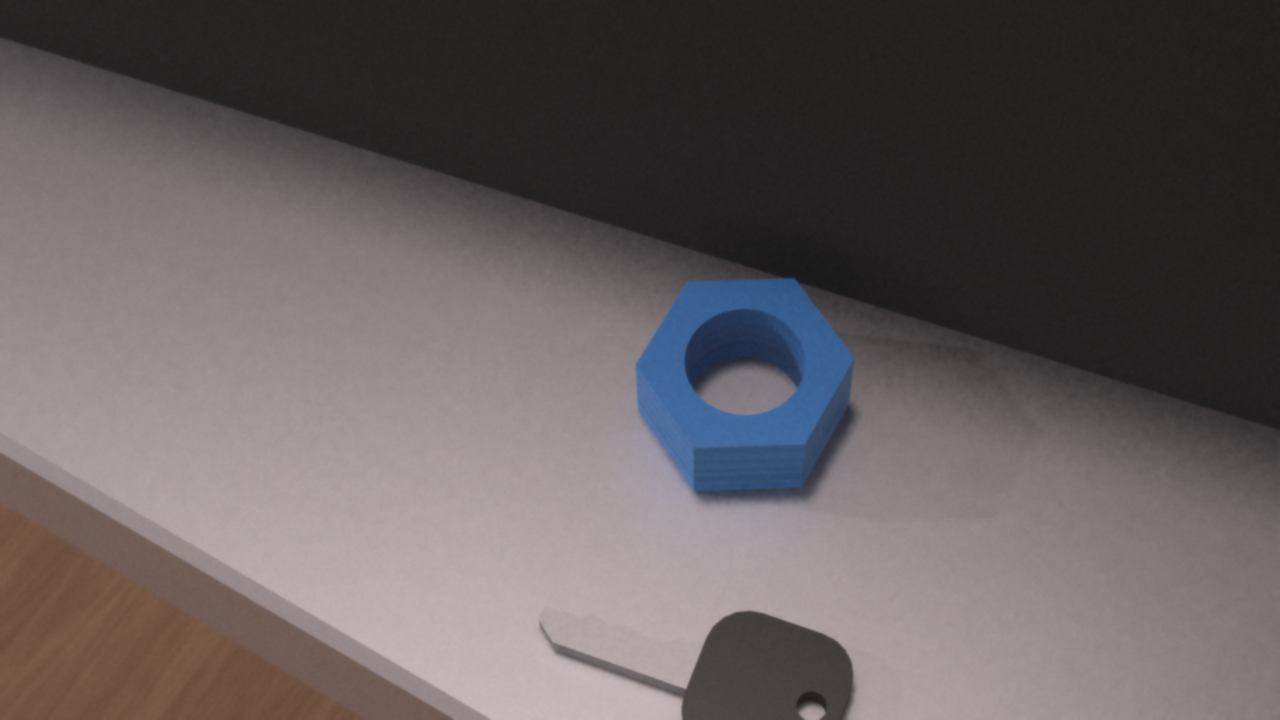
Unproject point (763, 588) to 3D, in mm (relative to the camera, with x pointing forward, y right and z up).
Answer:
(310, 17, -31)

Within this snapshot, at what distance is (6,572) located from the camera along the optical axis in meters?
1.327

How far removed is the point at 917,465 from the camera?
318mm

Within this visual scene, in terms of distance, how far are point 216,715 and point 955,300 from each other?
40.18 inches

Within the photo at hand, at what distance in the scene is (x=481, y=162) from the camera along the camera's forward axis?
0.337 metres

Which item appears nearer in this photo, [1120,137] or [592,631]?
[1120,137]

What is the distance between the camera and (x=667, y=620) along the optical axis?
30.8 centimetres

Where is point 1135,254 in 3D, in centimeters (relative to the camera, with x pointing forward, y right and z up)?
(29.6, 6.4, 1.4)

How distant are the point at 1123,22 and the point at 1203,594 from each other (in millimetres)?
88

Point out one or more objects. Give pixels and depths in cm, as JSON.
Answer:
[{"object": "key", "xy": [722, 669], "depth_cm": 30.1}]

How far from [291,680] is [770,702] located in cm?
102.3

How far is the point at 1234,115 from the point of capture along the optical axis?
0.265 meters

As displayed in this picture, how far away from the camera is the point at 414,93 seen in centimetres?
32.7

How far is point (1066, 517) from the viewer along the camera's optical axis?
12.36 inches

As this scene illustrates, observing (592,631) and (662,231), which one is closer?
(592,631)

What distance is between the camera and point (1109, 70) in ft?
0.875

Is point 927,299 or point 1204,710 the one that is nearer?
point 1204,710

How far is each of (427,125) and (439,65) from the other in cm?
1.7
